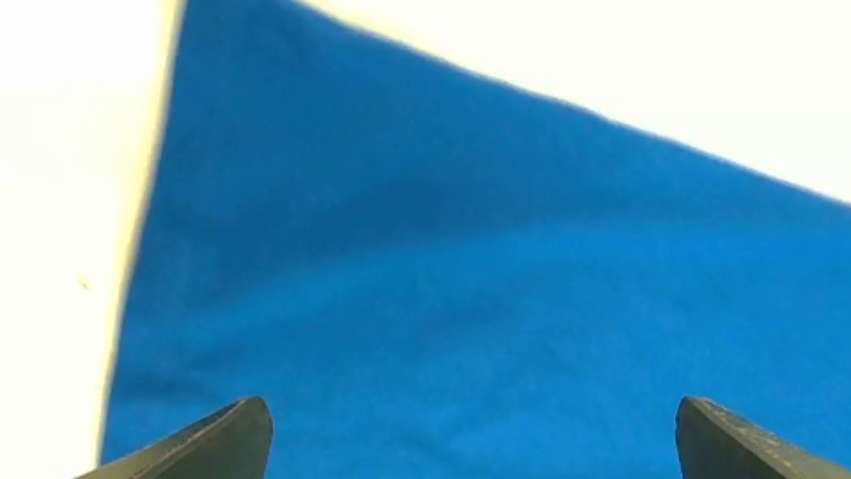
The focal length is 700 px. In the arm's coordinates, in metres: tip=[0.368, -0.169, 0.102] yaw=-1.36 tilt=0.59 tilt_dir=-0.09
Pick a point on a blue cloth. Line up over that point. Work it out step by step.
Blue cloth: pixel (470, 282)
Spot straight below the gripper: (421, 300)
Error right in the image ≈ 0.016 m
Error up in the image ≈ 0.005 m
Image right, in the arm's axes = (cos(yaw), sin(yaw)) = (cos(-1.36), sin(-1.36)) = (0.209, -0.978)
Image up, in the arm's axes = (-sin(yaw), cos(yaw)) = (0.978, 0.209)
Move = error right × image right + error up × image up = 0.016 × (0.209, -0.978) + 0.005 × (0.978, 0.209) = (0.008, -0.015) m
Goal = tip + move = (0.368, -0.169) + (0.008, -0.015) = (0.376, -0.184) m
Distance to move = √(0.008² + (-0.015)²) = 0.017 m
Lined up before moving (within 0.02 m)? 0.017 < 0.02, so yes
